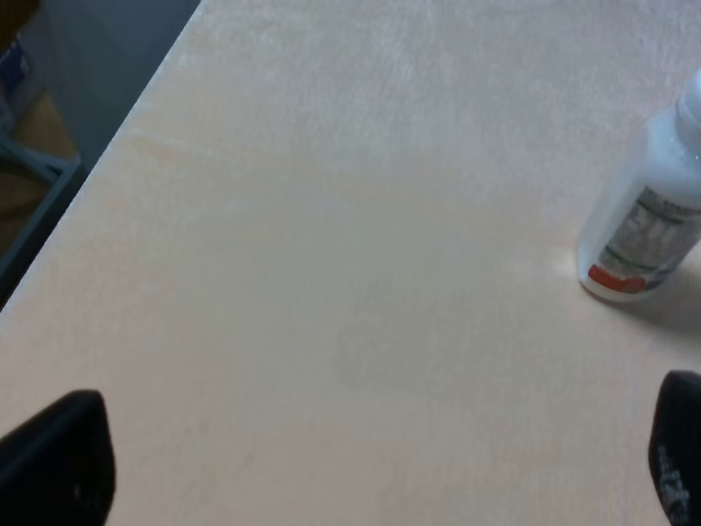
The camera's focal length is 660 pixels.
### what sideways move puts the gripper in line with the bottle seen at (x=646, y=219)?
Best guess: 15.6 centimeters right.

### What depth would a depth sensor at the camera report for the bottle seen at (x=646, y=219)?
That's 36.4 centimeters.

